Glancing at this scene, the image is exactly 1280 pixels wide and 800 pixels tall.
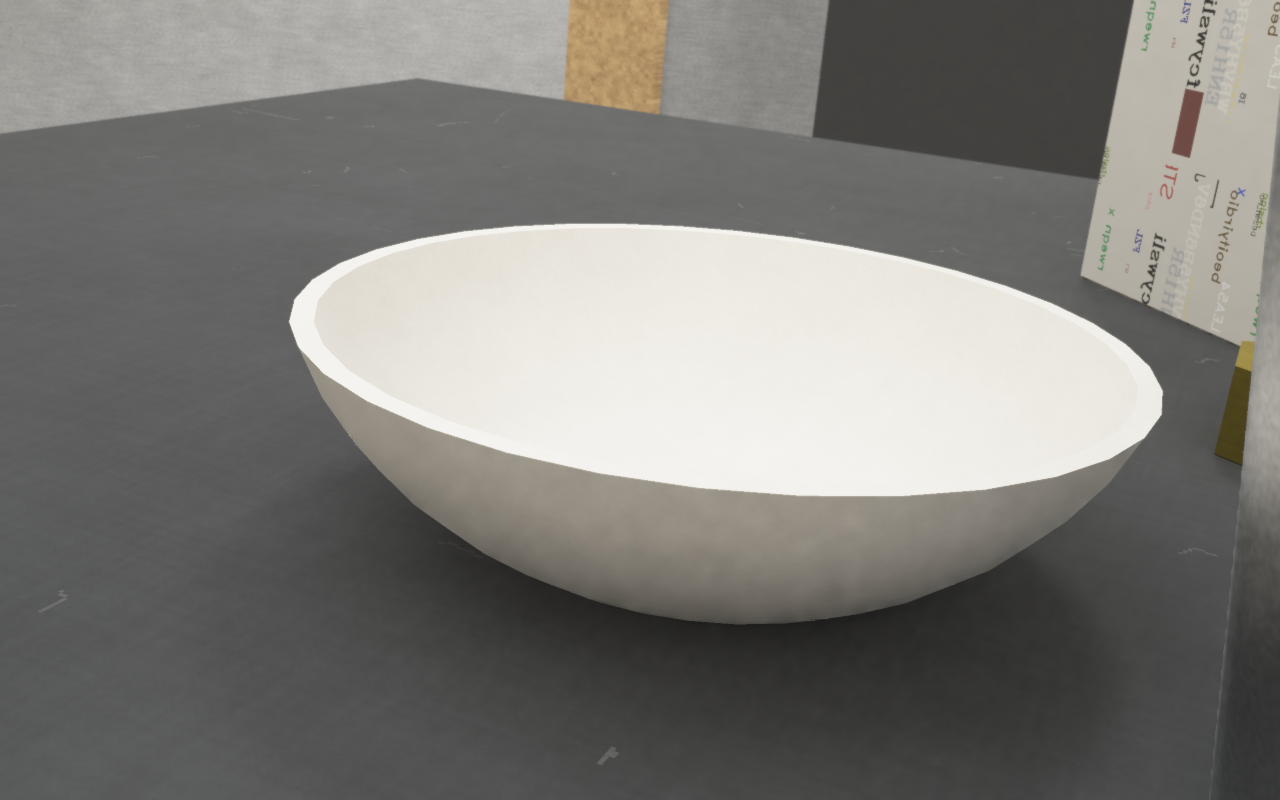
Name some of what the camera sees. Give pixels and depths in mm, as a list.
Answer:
- bowl [722,403]: 231 mm

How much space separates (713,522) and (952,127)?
54.07 inches

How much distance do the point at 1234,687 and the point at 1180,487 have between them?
0.383ft

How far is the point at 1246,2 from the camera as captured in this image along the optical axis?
0.308 m

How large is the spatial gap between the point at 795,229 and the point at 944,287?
0.173m

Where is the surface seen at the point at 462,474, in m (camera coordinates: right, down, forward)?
(-0.019, 0.008, 0.146)

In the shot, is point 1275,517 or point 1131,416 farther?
point 1131,416

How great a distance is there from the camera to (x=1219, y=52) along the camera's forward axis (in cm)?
31.6

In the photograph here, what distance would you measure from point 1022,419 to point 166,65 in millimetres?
2648

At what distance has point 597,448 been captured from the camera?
0.216 meters

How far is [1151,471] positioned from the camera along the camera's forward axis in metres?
0.237

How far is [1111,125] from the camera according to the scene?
1.156 ft

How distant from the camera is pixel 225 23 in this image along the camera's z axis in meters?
2.565

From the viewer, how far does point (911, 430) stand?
0.713 ft

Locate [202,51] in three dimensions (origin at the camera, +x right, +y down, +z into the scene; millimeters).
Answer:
(-823, -656, 2583)

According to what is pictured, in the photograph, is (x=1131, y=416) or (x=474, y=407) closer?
(x=1131, y=416)

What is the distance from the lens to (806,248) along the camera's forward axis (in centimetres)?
23.8

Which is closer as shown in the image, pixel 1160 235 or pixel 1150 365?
pixel 1150 365
